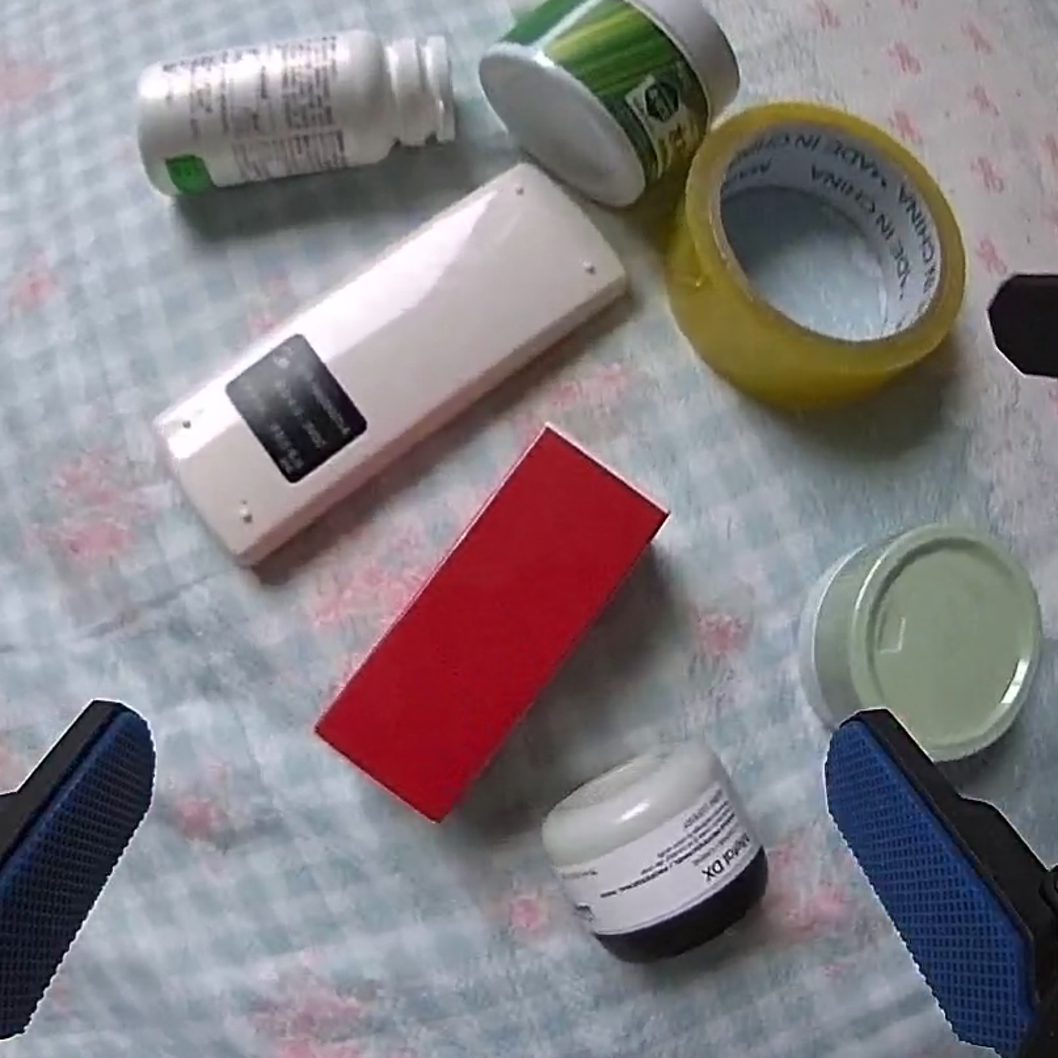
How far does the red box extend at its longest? 9.9 centimeters.
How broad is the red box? 3.9 centimeters.
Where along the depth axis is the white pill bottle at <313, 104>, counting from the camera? 22.8 centimeters.
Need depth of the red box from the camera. 20.4 centimeters.
